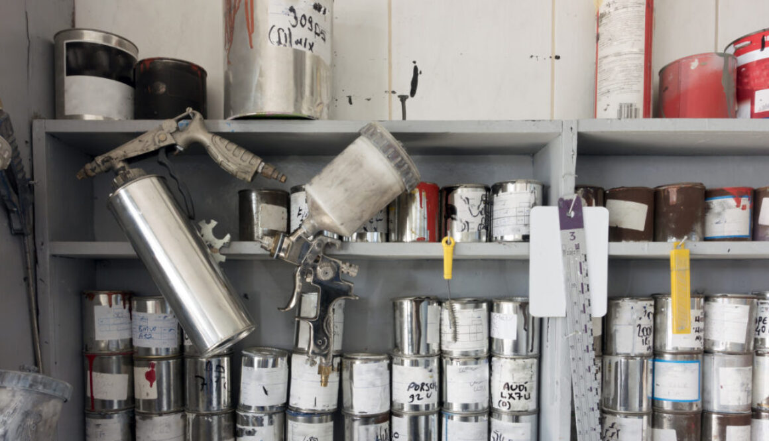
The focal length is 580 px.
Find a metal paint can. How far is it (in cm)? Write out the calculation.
Position in the image: (94, 75)
Edges: (82, 29), (105, 119)
Span in the image = sqrt((105 - 82)**2 + (119 - 29)**2) = 93 px
True span ~ 13.3 cm
Depth = focal length * true span / span in the image = 580 * 13.3 / 93 = 82.9 cm
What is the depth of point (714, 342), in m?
0.85
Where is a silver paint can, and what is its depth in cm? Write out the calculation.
Position in the image: (264, 379)
Edges: (260, 412), (267, 348)
Span in the image = sqrt((267 - 260)**2 + (412 - 348)**2) = 64 px
True span ~ 9.4 cm
Depth = focal length * true span / span in the image = 580 * 9.4 / 64 = 85.2 cm
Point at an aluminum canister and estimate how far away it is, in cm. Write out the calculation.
Position in the image: (180, 264)
Edges: (128, 182), (232, 344)
Span in the image = sqrt((232 - 128)**2 + (344 - 182)**2) = 193 px
True span ~ 25.3 cm
Depth = focal length * true span / span in the image = 580 * 25.3 / 193 = 76.0 cm
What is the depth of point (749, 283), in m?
0.96
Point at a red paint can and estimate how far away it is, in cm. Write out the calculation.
Position in the image: (699, 87)
Edges: (659, 97), (735, 77)
Span in the image = sqrt((735 - 659)**2 + (97 - 77)**2) = 79 px
True span ~ 11.3 cm
Depth = focal length * true span / span in the image = 580 * 11.3 / 79 = 83.0 cm
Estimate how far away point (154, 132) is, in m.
0.80
